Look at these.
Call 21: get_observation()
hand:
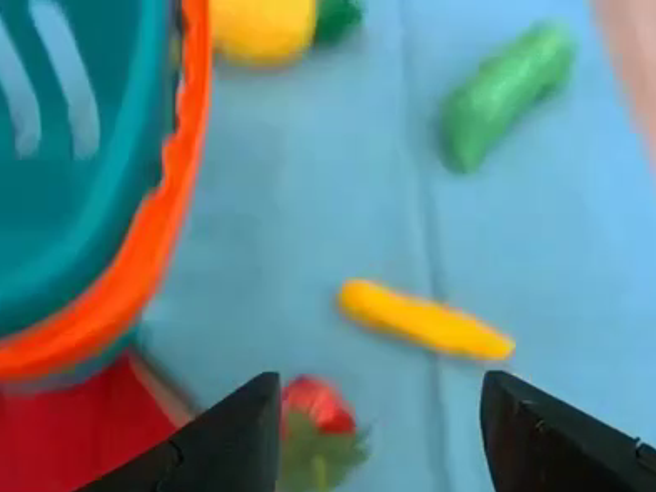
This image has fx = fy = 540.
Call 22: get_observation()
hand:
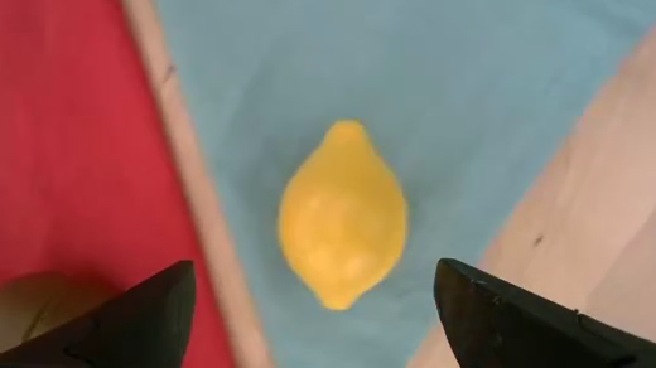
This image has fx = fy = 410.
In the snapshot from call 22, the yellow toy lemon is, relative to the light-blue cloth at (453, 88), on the left.
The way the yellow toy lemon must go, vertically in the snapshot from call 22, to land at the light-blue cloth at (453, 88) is up.
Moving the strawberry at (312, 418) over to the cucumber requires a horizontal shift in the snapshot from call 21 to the right.
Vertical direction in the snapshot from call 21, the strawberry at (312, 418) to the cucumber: up.
